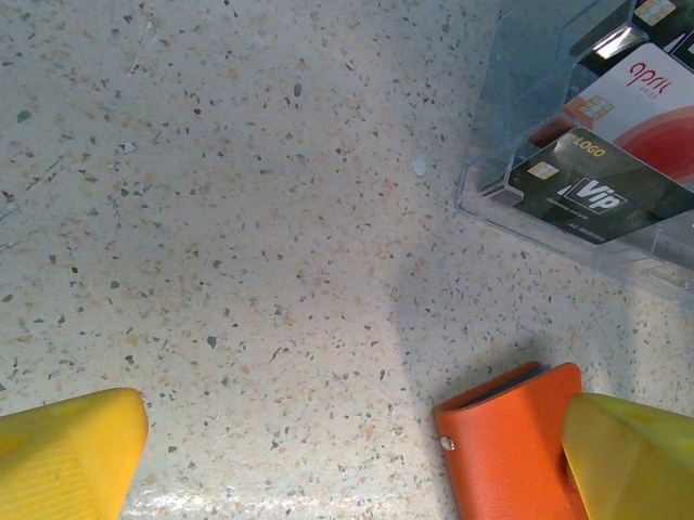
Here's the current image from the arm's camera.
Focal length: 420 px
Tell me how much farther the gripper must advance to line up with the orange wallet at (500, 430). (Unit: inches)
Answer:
2.6
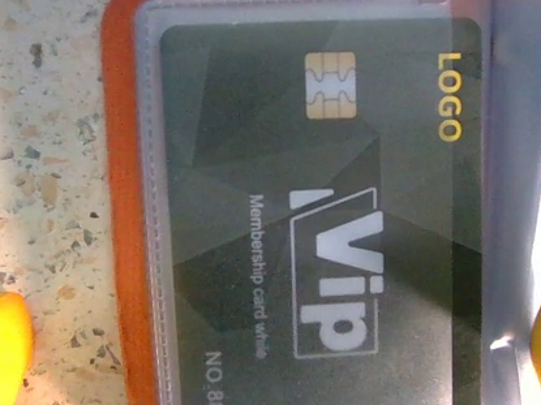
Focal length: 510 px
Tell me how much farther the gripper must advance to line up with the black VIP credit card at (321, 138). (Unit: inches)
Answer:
0.5
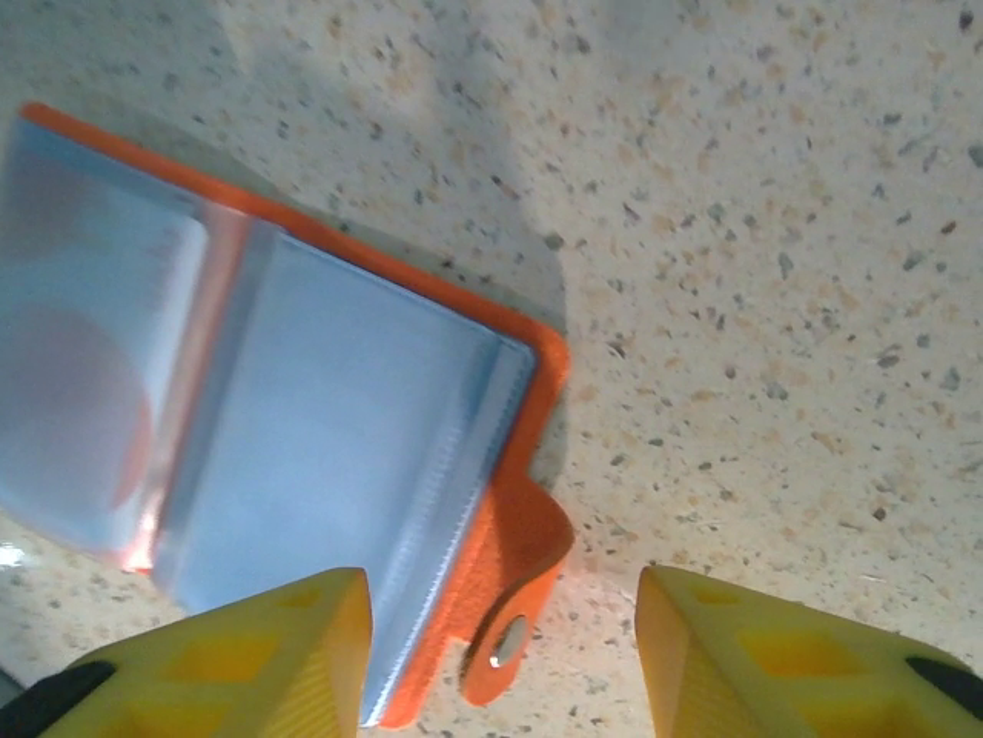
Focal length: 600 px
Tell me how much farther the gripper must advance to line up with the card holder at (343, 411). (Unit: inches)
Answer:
1.6
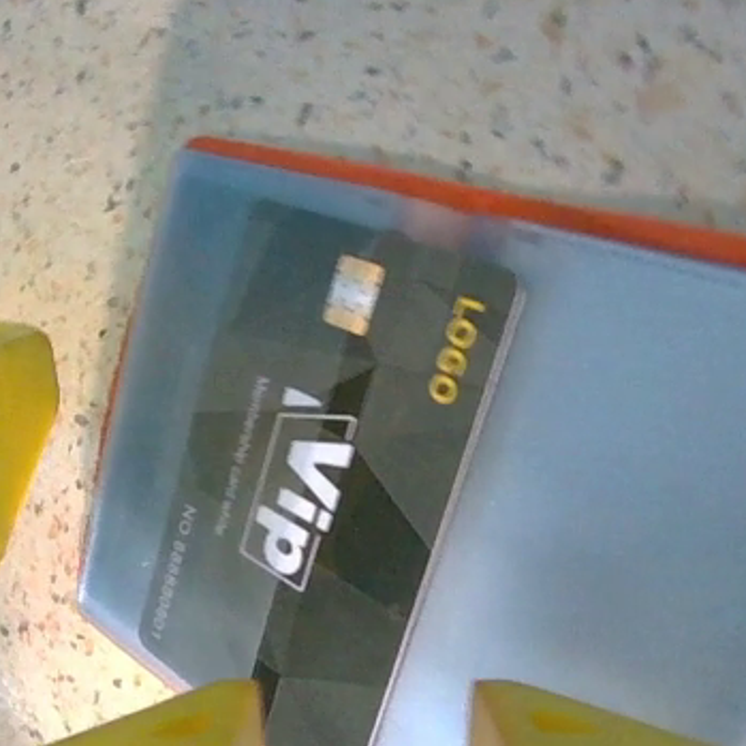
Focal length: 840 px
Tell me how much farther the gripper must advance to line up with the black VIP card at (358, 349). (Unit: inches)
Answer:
2.1
